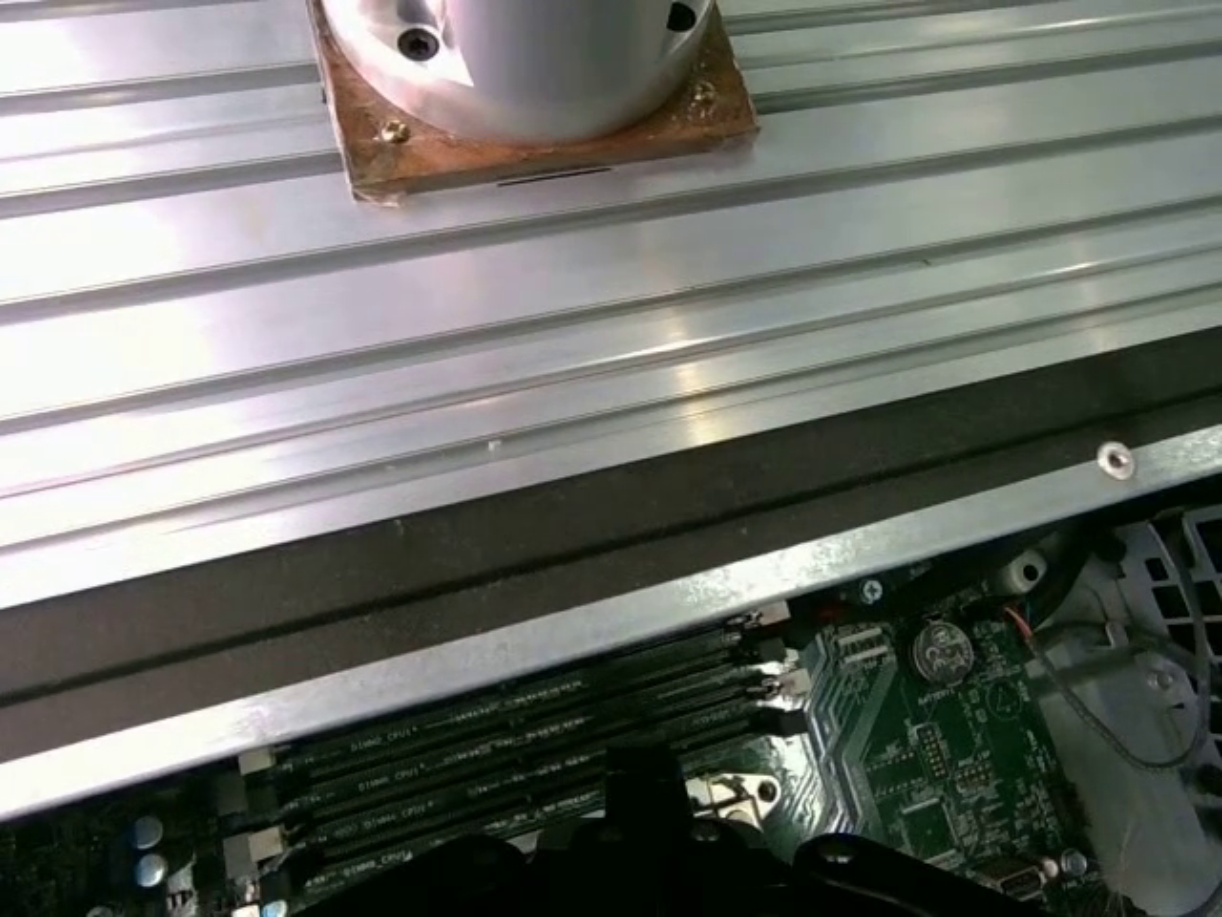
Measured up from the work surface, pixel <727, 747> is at 0.030 m.
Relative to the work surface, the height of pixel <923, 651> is 0.033 m.
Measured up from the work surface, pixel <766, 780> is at 0.028 m.
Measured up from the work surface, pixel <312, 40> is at 0.000 m.
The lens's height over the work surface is 0.255 m.
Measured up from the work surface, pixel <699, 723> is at 0.030 m.
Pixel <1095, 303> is 0.000 m above the work surface.
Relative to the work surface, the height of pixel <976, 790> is 0.028 m.
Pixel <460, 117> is 0.019 m above the work surface.
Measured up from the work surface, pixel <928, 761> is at 0.028 m.
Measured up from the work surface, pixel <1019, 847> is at 0.028 m.
